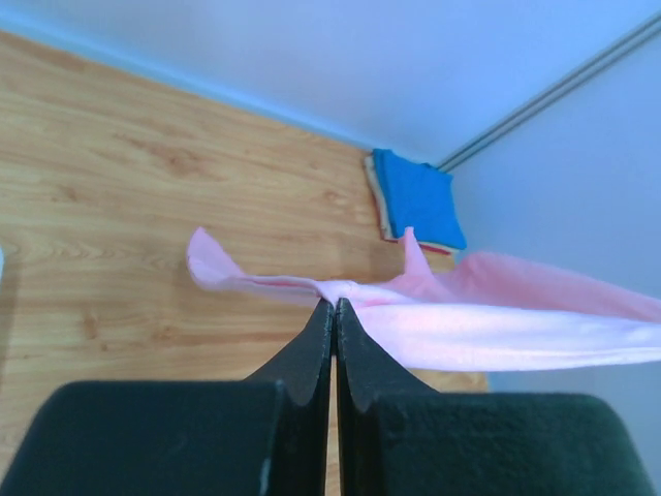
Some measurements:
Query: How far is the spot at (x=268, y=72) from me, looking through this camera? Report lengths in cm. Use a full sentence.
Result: In camera coordinates, the spot at (x=268, y=72) has a depth of 73.9 cm.
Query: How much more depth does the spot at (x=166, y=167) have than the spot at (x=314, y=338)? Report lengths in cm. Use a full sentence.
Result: The distance from the camera to the spot at (x=166, y=167) minus the distance to the spot at (x=314, y=338) comes out to 52.8 cm.
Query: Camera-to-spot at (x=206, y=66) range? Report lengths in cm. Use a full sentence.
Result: From where the picture was taken, the spot at (x=206, y=66) is about 70.3 cm away.
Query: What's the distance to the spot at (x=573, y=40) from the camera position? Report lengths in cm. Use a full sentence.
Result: The spot at (x=573, y=40) has a depth from the camera of 78.3 cm.
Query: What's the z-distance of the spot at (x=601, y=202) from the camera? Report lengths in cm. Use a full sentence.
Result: The z-distance from the camera to the spot at (x=601, y=202) is 82.2 cm.
